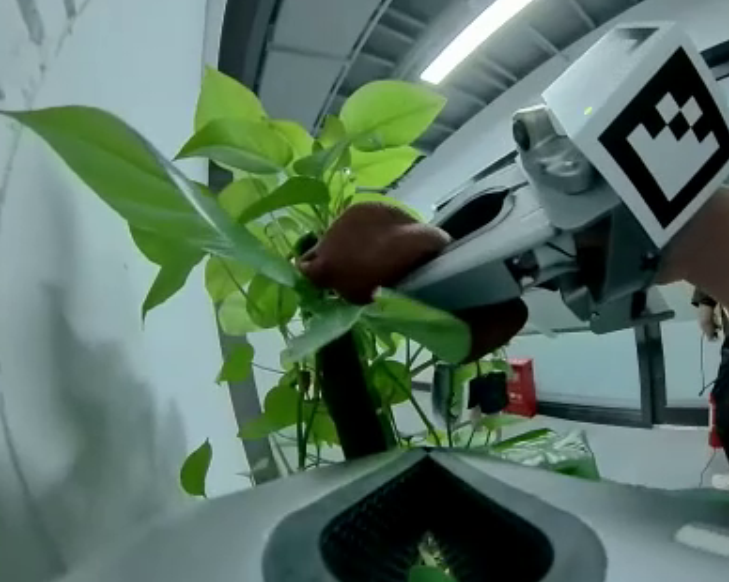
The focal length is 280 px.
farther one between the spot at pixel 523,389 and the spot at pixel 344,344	The spot at pixel 523,389.
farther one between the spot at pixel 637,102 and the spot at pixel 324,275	The spot at pixel 324,275.
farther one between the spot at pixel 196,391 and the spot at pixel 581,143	The spot at pixel 196,391.
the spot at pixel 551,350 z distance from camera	2301 millimeters.
